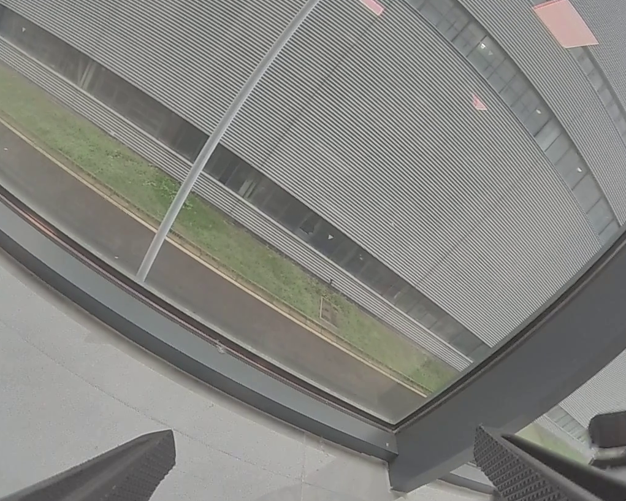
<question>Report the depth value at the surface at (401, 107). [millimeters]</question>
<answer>Looks like 460 millimeters.</answer>
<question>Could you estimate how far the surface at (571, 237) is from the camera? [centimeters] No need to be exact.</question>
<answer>It's 53 centimeters away.</answer>
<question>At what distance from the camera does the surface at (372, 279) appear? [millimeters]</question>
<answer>I'd say 586 millimeters.</answer>
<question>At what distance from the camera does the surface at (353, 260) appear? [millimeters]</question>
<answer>The surface at (353, 260) sits about 570 millimeters away.</answer>
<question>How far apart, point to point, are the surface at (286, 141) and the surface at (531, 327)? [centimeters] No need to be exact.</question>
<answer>My estimate is 64 centimeters.</answer>
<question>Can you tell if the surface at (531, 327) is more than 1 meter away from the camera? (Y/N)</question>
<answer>N</answer>
